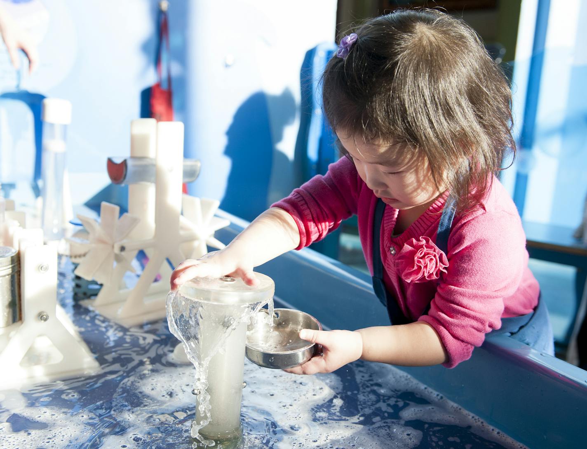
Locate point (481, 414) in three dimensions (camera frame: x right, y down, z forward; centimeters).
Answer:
(27, 27, 79)

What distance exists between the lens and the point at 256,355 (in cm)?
65

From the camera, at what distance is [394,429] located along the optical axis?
2.49ft

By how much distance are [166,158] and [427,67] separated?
544 millimetres

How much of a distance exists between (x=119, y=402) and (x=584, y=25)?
2175mm

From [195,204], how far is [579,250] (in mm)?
1424

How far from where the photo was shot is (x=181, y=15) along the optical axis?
160cm

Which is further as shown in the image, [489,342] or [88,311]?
[88,311]

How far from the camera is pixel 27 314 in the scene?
82 cm

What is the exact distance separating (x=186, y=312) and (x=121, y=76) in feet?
3.85

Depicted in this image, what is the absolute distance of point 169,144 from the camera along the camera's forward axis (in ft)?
3.38

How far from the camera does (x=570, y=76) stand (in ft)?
7.13

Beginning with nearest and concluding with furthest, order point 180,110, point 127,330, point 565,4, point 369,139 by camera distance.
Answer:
point 369,139 < point 127,330 < point 180,110 < point 565,4

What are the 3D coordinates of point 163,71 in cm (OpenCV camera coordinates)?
(-39, -45, 164)

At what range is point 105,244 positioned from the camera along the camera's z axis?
106 cm

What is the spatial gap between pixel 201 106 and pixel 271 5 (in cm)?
37

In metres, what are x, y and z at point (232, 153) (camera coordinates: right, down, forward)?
(-0.18, -0.21, 1.64)

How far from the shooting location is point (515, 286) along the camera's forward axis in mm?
805

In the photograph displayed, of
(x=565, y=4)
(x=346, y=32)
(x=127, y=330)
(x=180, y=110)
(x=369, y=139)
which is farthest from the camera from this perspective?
(x=565, y=4)

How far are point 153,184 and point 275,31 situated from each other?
0.75 metres

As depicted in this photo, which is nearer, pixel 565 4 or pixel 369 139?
pixel 369 139

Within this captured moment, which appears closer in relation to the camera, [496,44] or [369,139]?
[369,139]

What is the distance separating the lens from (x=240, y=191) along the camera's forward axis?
1.67 m
